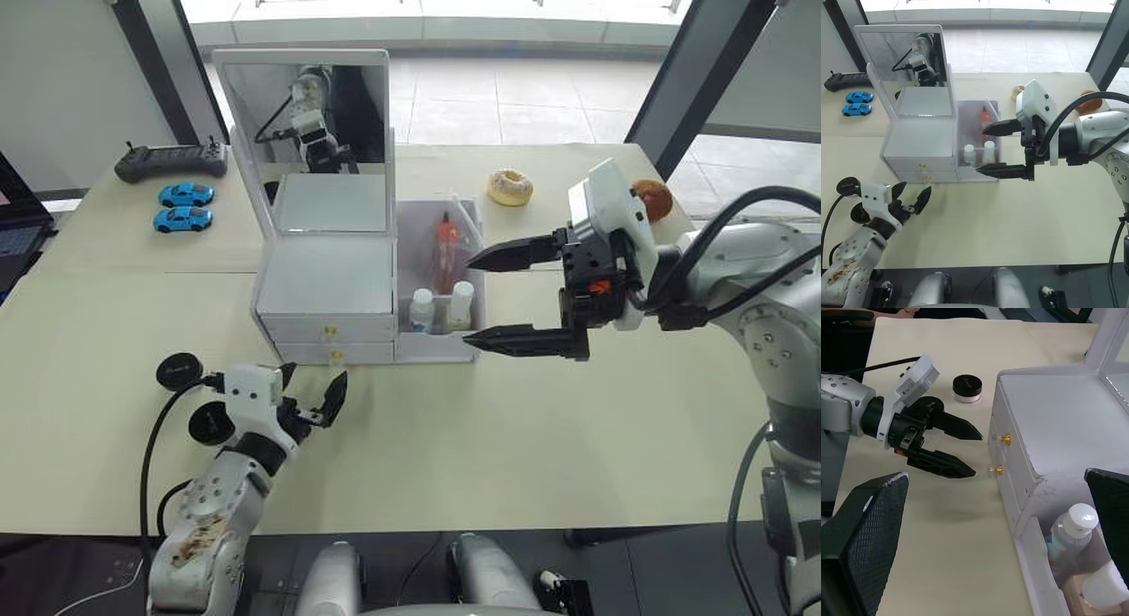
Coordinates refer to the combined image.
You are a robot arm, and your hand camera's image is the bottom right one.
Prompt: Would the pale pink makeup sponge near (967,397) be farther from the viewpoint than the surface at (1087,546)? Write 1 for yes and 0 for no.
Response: 1

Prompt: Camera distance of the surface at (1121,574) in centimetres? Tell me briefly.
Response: Estimated at 8.2cm.

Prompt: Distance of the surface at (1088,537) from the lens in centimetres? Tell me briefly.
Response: It's 20.6cm away.

